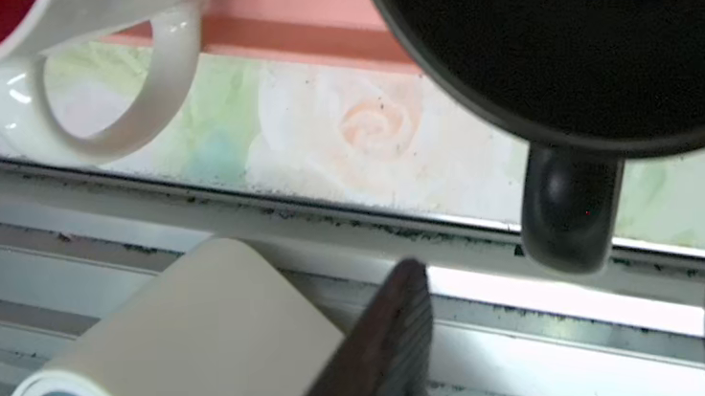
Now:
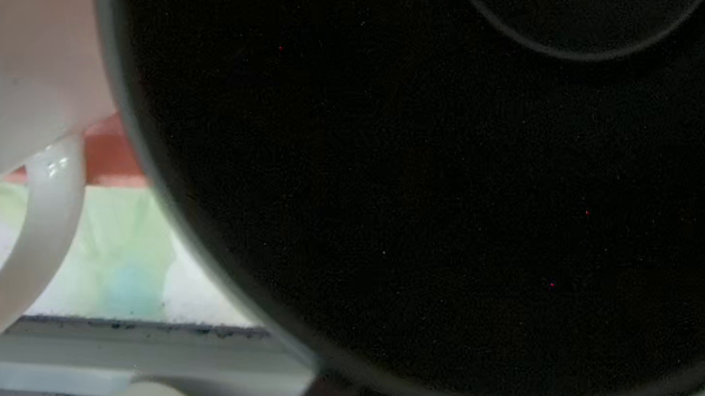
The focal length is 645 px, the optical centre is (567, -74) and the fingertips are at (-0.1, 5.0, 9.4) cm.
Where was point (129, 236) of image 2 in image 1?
[222, 108]
